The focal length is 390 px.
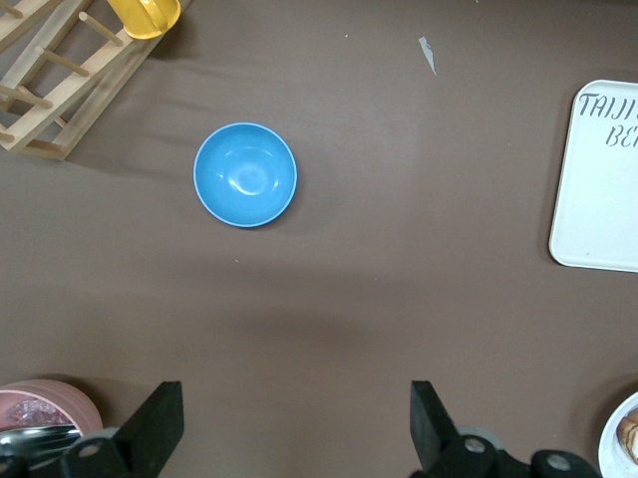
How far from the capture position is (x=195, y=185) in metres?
0.503

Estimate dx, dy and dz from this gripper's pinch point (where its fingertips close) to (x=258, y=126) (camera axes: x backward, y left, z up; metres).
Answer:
(-0.334, 0.072, 0.213)

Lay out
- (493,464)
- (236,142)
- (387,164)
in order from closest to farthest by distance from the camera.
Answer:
(493,464) → (236,142) → (387,164)

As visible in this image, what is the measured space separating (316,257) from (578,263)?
392 millimetres

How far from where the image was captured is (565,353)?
0.594m

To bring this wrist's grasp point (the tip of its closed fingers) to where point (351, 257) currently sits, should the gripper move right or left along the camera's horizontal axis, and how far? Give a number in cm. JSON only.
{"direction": "right", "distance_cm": 5.3}

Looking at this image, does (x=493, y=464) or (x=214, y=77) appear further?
(x=214, y=77)

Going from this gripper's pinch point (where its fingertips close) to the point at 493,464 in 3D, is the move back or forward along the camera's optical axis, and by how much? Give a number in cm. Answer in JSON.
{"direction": "back", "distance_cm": 6.8}

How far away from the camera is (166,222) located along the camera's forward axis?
560 mm

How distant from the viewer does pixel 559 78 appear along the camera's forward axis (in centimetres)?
54.2

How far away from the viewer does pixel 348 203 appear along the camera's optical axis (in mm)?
560

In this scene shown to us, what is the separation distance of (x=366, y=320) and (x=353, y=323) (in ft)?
0.066

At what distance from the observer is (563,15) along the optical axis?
53.2 centimetres

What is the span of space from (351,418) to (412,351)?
0.144m

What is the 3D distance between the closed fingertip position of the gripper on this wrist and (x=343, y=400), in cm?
47.3

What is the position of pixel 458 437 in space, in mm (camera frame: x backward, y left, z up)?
(-110, -39, -56)

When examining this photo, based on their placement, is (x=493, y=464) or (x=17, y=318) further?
(x=17, y=318)

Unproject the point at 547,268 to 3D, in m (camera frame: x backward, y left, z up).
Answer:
(-0.576, -0.339, -0.037)

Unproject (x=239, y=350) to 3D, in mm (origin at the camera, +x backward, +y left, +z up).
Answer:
(-586, 125, -162)

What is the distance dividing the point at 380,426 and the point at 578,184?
0.472 m

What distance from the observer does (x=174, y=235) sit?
1.848ft

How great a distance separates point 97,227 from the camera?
560mm

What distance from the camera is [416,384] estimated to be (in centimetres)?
14.3

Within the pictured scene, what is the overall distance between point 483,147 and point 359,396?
0.417 m

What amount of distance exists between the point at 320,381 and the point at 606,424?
0.437 meters

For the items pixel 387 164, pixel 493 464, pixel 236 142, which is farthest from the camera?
pixel 387 164

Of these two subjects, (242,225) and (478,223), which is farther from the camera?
(478,223)
